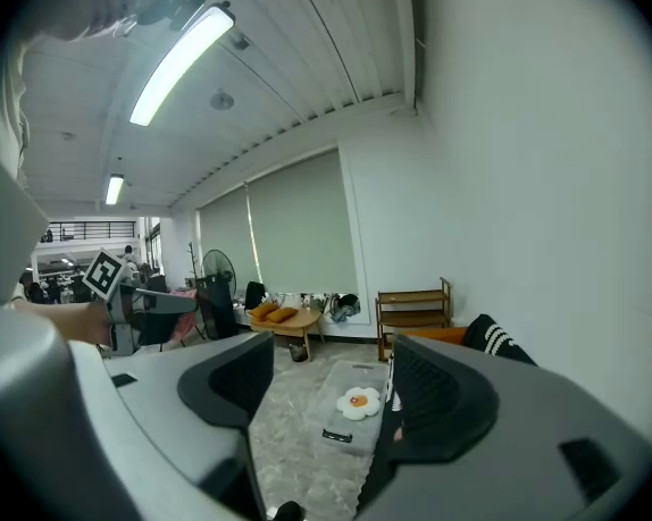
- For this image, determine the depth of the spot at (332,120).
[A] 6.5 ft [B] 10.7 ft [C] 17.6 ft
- A
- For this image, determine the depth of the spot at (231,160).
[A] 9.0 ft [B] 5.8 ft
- A
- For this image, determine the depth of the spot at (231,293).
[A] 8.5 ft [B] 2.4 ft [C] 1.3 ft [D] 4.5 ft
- A
